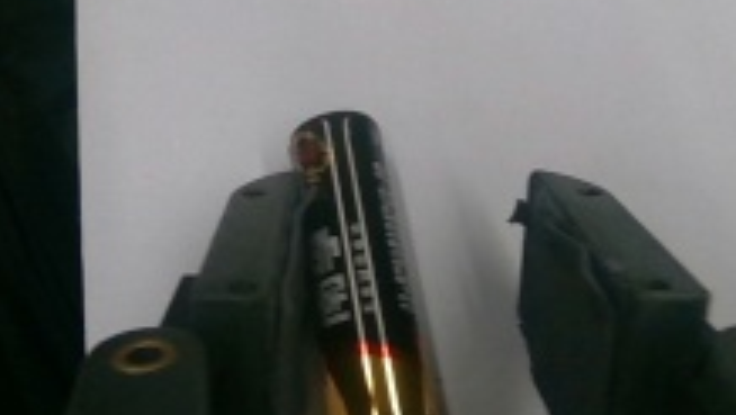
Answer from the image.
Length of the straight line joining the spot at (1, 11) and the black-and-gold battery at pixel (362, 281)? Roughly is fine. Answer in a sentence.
The real-world distance between the spot at (1, 11) and the black-and-gold battery at pixel (362, 281) is approximately 214 mm.
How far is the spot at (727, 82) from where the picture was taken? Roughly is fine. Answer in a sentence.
Along the camera's viewing axis, the spot at (727, 82) is 129 mm out.
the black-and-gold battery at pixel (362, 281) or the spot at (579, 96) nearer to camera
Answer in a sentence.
The black-and-gold battery at pixel (362, 281) and the spot at (579, 96) differ in depth, and the closer of them is the black-and-gold battery at pixel (362, 281).
